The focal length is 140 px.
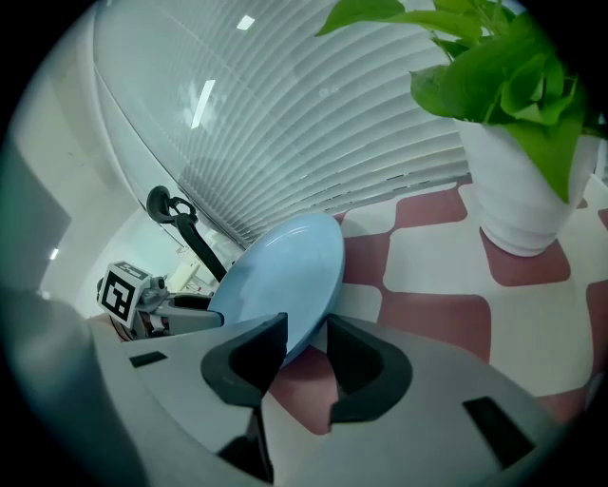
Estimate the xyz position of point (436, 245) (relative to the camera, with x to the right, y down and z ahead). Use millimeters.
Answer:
(125, 3, 108)

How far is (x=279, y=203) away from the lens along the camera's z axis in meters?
0.377

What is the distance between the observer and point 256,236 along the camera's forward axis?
598mm

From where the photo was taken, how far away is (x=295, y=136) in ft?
0.728

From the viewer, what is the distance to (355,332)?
0.239 feet

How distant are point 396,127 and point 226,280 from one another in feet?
1.183

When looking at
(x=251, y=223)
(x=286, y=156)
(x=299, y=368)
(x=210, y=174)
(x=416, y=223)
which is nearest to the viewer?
(x=299, y=368)

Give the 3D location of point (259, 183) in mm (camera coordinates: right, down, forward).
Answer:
(-118, -157, 349)

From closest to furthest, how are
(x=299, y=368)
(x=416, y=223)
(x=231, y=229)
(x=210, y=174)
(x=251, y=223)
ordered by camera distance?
(x=299, y=368) < (x=416, y=223) < (x=210, y=174) < (x=251, y=223) < (x=231, y=229)

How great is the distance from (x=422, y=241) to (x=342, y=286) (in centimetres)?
9.7

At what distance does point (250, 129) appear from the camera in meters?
0.239

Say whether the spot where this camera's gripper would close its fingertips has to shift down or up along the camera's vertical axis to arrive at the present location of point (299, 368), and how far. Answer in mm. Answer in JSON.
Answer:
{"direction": "down", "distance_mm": 64}

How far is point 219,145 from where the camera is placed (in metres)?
0.294

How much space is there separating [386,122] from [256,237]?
0.573 metres

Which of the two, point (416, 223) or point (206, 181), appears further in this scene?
point (206, 181)

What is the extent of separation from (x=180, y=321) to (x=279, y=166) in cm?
32.3

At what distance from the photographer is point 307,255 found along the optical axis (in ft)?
0.590

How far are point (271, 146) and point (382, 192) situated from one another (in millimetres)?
234

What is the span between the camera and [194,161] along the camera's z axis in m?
0.376

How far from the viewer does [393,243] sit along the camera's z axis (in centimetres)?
14.5

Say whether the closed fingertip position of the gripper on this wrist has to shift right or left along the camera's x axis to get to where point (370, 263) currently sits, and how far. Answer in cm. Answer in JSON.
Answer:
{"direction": "right", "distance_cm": 7.8}

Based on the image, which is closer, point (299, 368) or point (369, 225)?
point (299, 368)

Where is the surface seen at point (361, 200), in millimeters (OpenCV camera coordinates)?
(108, -83, 259)

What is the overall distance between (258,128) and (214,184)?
30.4 centimetres

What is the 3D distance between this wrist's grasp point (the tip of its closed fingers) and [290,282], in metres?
0.074

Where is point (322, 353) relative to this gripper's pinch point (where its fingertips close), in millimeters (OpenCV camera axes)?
(22, 45, 3)

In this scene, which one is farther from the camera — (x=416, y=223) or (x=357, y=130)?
(x=357, y=130)
